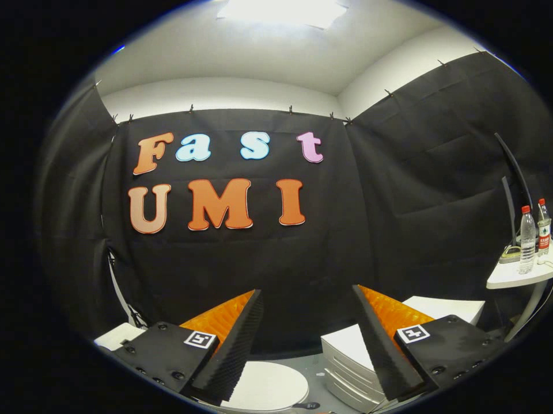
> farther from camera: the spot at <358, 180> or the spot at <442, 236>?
the spot at <358, 180>
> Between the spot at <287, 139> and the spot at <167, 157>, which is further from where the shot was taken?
the spot at <287, 139>
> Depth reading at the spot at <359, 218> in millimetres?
roughly 1330 mm
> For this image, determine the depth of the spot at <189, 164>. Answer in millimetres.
roughly 1197 mm
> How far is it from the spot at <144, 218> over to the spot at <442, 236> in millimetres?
roughly 1890 mm
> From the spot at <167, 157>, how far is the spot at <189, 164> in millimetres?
roughly 208 mm
